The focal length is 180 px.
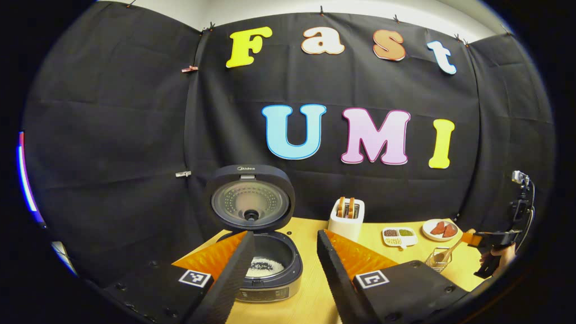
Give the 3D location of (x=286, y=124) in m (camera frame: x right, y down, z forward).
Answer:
(-0.008, -0.218, 0.908)

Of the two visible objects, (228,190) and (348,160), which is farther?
(348,160)

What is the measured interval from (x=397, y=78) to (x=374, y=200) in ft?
2.443

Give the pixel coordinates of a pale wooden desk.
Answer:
[315, 299]

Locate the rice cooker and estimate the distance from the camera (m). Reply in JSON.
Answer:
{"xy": [265, 257], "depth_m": 0.476}

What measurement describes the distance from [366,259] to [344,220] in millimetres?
551

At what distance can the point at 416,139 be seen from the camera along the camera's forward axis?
74.6 centimetres

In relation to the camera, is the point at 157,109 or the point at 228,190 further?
the point at 157,109

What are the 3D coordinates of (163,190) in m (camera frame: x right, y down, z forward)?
(-0.683, 0.188, 0.817)

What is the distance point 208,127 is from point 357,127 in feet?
2.776

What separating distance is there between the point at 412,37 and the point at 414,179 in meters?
0.943

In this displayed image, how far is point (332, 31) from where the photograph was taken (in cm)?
75.6

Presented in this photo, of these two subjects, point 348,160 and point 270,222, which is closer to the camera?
point 270,222

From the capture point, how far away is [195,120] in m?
0.997

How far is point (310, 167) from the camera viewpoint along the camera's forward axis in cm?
91.7

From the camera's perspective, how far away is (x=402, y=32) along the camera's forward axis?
0.612 m

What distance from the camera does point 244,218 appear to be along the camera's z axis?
0.474m

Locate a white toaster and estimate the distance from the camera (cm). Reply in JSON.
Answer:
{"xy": [346, 223], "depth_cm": 58.5}

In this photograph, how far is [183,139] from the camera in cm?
96.1

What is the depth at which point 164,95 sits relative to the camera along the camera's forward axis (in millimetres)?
785
